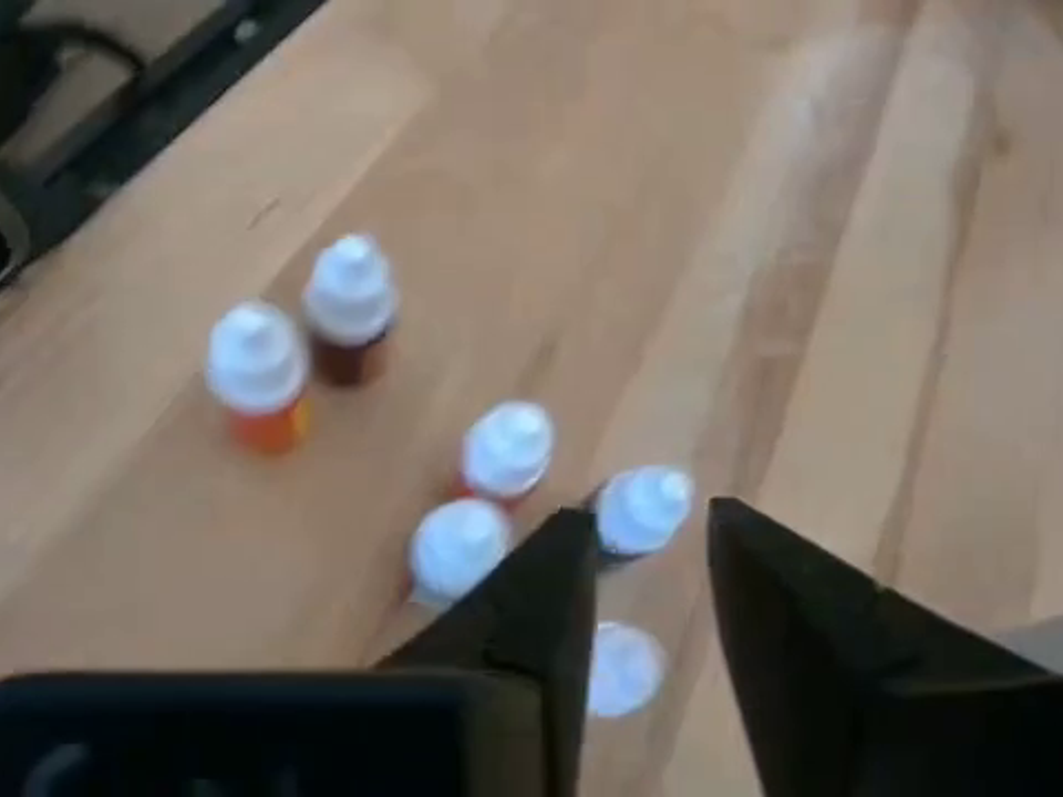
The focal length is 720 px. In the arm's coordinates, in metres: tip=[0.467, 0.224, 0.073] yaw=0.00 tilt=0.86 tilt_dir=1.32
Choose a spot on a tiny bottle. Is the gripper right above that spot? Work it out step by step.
Tiny bottle: at (463, 530)
Spot straight below the gripper: (545, 610)
Error right in the picture ≈ -0.026 m
Error up in the picture ≈ 0.005 m
Picture right, in the arm's axes = (cos(yaw), sin(yaw)) = (cos(0.00), sin(0.00)) = (1.000, 0.000)
Picture up, in the arm's axes = (-sin(yaw), cos(yaw)) = (0.000, 1.000)
Move = error right × picture right + error up × picture up = -0.026 × (1.000, 0.000) + 0.005 × (0.000, 1.000) = (-0.026, 0.005) m
New position = tip + move = (0.467, 0.224) + (-0.026, 0.005) = (0.441, 0.229) m
Distance to move = √((-0.026)² + 0.005²) = 0.026 m
Lined up (within 0.02 m)? 0.026 ≥ 0.02, so no
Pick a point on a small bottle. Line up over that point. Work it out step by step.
Small bottle: at (257, 361)
Spot straight below the gripper: (545, 610)
Error right in the picture ≈ -0.066 m
Error up in the picture ≈ 0.033 m
Picture right, in the arm's axes = (cos(yaw), sin(yaw)) = (cos(0.00), sin(0.00)) = (1.000, 0.000)
Picture up, in the arm's axes = (-sin(yaw), cos(yaw)) = (0.000, 1.000)
Move = error right × picture right + error up × picture up = -0.066 × (1.000, 0.000) + 0.033 × (0.000, 1.000) = (-0.066, 0.033) m
New position = tip + move = (0.467, 0.224) + (-0.066, 0.033) = (0.401, 0.257) m
Distance to move = √((-0.066)² + 0.033²) = 0.074 m
Lined up before the move (within 0.02 m)? 0.074 ≥ 0.02, so no
